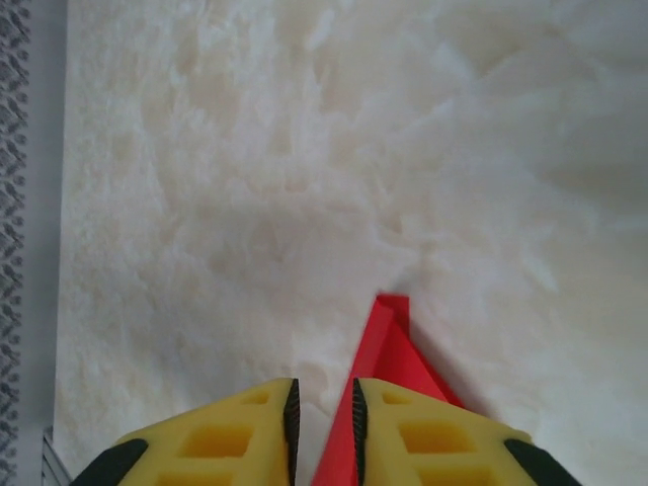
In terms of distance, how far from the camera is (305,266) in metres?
0.235

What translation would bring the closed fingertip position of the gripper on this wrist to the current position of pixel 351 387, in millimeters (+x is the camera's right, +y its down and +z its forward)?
(14, 37, 111)

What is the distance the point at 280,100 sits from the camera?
0.249 metres

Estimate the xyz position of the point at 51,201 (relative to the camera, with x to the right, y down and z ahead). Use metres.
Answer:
(-0.416, -0.069, 0.600)

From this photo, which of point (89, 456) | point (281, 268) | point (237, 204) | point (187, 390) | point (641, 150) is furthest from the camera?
point (89, 456)

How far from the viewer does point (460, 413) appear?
71 millimetres

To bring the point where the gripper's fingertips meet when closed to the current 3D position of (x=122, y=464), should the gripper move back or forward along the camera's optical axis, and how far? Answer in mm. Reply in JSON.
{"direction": "back", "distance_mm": 35}

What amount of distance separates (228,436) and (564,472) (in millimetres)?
53

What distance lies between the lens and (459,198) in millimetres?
172

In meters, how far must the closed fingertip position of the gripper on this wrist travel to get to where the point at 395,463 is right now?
0.037

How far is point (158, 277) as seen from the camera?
1.190 ft

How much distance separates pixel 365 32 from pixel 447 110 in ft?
0.222

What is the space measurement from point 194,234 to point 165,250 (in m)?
0.053

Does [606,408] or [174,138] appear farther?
[174,138]

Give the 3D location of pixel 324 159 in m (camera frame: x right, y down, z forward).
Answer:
(0.000, -0.049, 0.224)

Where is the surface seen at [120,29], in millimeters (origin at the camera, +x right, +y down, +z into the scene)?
(-219, -235, 425)

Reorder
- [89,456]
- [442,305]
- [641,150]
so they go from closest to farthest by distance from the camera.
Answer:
[641,150], [442,305], [89,456]

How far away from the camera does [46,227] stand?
23.61 inches

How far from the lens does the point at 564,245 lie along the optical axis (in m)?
0.144

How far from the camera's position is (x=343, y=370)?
0.215 m

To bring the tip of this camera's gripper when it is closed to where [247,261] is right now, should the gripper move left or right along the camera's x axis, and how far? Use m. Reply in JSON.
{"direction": "left", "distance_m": 0.053}

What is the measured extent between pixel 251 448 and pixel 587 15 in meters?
0.173

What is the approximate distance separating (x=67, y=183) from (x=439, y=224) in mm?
563

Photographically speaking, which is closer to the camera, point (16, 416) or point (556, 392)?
point (556, 392)

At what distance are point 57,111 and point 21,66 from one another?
0.069 m

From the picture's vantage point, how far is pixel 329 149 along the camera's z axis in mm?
222

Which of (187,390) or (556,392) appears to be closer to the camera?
(556,392)
